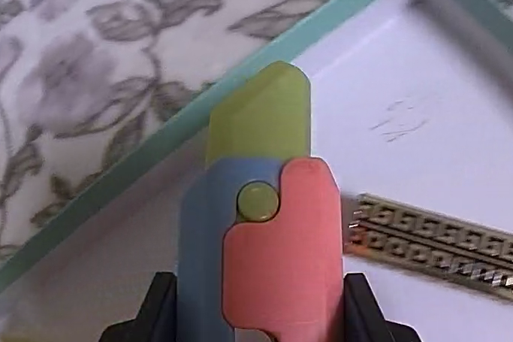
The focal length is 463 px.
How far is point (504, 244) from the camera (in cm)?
12.5
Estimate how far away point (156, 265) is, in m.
0.18
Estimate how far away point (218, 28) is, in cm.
21.2
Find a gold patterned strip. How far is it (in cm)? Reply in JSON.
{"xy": [466, 255], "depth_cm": 12.8}
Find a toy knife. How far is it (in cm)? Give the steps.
Position in the image: (260, 265)
Edges: (178, 249), (342, 246)
Apparent span = √((342 - 178)² + (249 - 246)²) = 164 px
Actual span ≈ 4.0 cm
Distance = focal length × actual span / apparent span = 463 × 4.0 / 164 = 11.3 cm
